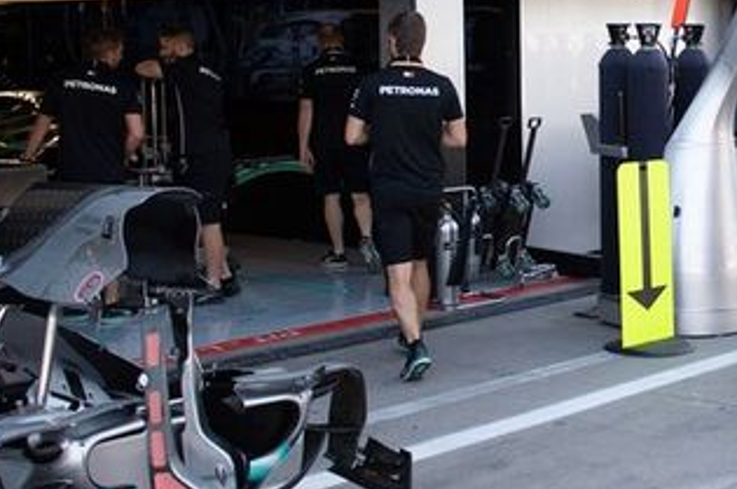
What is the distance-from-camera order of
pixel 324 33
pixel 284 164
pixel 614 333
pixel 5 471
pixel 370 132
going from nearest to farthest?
pixel 5 471, pixel 370 132, pixel 614 333, pixel 324 33, pixel 284 164

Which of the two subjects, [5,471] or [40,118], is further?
[40,118]

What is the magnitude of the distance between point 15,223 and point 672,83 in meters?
5.76

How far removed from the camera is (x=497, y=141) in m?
11.0

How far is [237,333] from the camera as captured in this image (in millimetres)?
8458

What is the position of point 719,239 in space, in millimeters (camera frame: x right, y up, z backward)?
(2180, 22, -7993)

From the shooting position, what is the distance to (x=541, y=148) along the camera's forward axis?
36.6ft

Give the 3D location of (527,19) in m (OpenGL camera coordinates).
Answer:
(1.34, 1.90, -10.95)

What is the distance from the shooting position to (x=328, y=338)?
8304 millimetres

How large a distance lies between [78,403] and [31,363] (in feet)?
0.80

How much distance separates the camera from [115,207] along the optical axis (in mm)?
4489

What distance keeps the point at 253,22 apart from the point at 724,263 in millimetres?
6597

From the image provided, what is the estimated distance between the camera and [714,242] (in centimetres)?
800

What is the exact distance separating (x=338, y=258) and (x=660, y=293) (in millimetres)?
3703

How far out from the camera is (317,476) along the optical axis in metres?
5.69

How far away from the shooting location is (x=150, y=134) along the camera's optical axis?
1198 cm

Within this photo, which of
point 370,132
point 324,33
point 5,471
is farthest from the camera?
point 324,33

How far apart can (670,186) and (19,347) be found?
425 centimetres

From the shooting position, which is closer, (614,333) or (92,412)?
(92,412)

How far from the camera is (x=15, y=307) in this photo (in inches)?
192

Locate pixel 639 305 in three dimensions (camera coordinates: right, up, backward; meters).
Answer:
(1.62, -0.37, -7.77)

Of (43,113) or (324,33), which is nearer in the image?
(43,113)

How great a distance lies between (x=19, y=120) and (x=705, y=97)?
6790 millimetres
